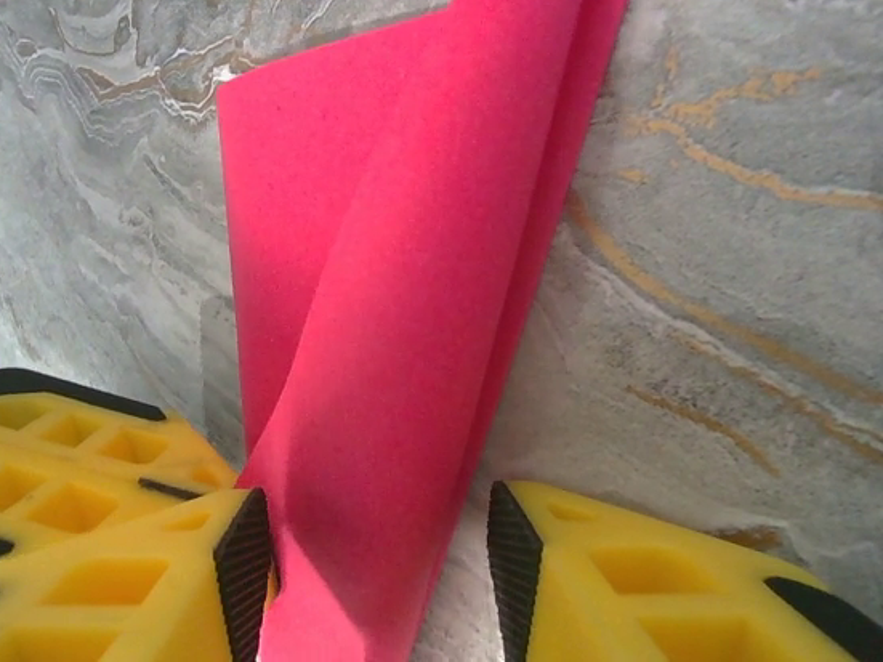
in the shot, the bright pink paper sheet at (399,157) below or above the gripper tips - above
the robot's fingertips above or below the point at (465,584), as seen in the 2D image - above
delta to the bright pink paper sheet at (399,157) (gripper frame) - right by 0.2 cm; up by 5.2 cm; forward by 0.6 cm
